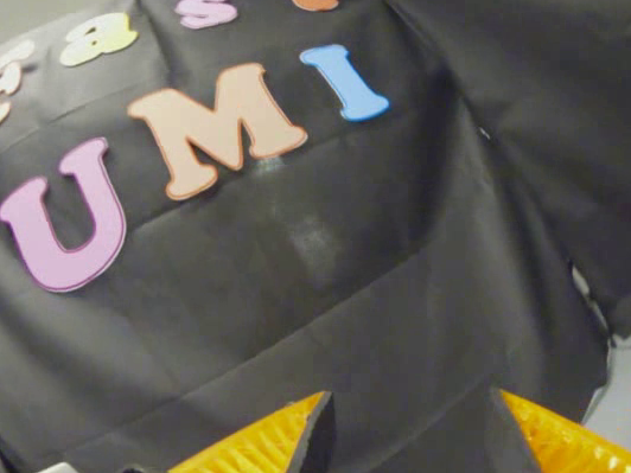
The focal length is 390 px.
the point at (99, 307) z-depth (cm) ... 66
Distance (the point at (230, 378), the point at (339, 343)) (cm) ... 23
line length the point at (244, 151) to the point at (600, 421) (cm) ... 110
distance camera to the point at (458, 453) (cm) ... 68
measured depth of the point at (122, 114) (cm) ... 79
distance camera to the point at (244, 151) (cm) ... 83
